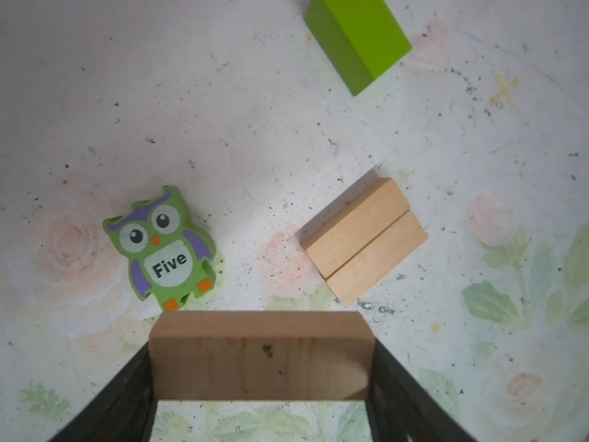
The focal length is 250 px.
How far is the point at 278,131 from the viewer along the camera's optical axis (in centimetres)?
17.2

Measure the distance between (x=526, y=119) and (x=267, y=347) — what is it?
9.68 inches

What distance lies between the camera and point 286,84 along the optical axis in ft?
0.558

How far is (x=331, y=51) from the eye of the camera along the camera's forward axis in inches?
6.53

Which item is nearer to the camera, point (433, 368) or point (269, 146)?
point (269, 146)

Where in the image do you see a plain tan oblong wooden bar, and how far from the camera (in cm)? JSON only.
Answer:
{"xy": [262, 344], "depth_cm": 8.2}

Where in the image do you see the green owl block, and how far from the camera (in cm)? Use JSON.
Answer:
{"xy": [162, 249], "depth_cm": 14.9}

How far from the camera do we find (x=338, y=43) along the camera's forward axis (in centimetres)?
15.5

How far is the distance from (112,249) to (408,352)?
0.771 feet

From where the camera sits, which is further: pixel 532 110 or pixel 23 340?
pixel 532 110

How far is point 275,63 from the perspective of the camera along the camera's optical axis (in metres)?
0.167

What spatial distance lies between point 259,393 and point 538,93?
0.883 feet

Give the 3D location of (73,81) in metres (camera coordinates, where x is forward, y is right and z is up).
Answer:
(0.142, -0.145, 0.085)

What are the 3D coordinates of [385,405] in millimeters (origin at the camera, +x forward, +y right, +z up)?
(87, 28, -55)

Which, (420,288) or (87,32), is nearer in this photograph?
(87,32)

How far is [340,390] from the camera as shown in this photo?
9.0 cm

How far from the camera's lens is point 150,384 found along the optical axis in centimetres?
7.9

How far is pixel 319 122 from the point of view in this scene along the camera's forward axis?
17.7 cm
